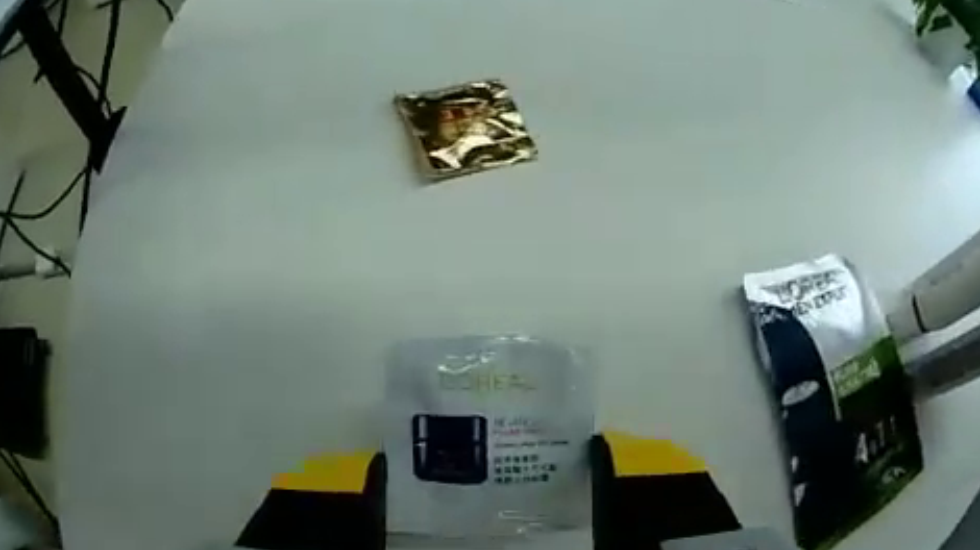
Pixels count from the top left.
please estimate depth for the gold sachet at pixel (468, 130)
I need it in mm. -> The camera is 227 mm from the gold sachet at pixel (468, 130).
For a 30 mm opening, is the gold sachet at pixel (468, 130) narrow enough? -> no
